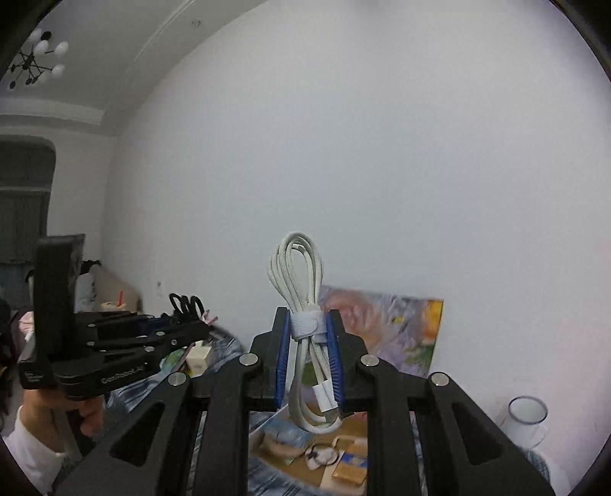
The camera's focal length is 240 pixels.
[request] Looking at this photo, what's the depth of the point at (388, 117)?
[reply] 43.9 centimetres
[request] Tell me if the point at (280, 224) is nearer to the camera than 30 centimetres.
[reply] No
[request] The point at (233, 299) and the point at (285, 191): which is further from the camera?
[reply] The point at (233, 299)
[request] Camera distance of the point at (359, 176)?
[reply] 49.1 centimetres
